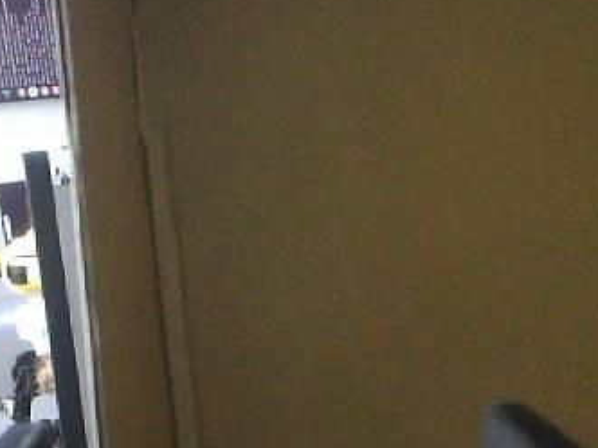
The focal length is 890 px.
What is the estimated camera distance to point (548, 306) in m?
0.204

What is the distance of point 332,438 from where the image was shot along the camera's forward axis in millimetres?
187

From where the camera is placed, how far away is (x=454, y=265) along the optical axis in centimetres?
19.8

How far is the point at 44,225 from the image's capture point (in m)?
1.541

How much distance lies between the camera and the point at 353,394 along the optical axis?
18.9 cm

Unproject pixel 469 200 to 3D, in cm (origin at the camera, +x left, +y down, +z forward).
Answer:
(-3.7, -0.5, 19.9)

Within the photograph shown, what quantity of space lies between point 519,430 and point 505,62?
0.115 metres

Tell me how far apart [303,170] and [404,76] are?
1.21 inches

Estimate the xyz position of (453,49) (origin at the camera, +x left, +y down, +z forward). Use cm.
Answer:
(-3.4, -3.8, 19.9)

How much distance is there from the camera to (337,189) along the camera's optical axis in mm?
190

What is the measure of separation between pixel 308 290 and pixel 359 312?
1.2cm

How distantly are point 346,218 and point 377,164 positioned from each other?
14 mm

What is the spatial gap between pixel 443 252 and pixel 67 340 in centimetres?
147.7

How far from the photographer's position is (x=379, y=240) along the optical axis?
0.192 metres

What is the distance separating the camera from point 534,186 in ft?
0.668

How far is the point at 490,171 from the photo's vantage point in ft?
0.658

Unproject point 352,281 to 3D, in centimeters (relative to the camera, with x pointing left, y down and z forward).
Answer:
(-1.1, 1.2, 19.0)
